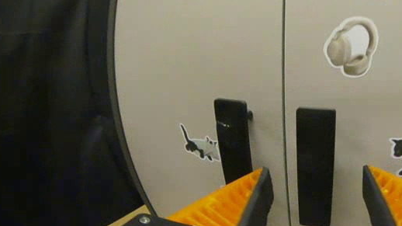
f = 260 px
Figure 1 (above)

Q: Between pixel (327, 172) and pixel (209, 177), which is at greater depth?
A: Pixel (209, 177)
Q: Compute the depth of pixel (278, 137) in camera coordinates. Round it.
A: 23 cm
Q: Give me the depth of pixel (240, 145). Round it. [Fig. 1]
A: 22 cm
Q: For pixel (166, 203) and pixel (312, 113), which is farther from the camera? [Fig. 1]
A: Pixel (166, 203)
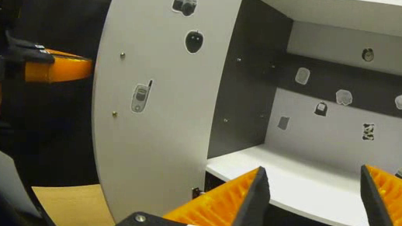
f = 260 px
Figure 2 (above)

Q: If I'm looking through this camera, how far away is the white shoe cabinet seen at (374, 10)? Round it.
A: 34 cm
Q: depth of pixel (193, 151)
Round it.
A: 56 cm
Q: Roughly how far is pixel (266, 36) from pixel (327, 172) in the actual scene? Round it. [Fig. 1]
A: 15 cm
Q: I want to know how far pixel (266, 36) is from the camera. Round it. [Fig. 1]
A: 21 cm
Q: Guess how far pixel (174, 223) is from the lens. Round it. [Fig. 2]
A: 10 cm
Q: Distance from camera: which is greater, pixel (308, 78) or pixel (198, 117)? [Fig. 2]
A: Pixel (308, 78)
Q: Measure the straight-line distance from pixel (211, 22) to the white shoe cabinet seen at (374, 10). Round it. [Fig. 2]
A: 32 cm
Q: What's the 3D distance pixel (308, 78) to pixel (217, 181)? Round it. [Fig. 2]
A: 44 cm
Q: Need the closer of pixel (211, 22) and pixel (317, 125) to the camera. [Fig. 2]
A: Pixel (211, 22)
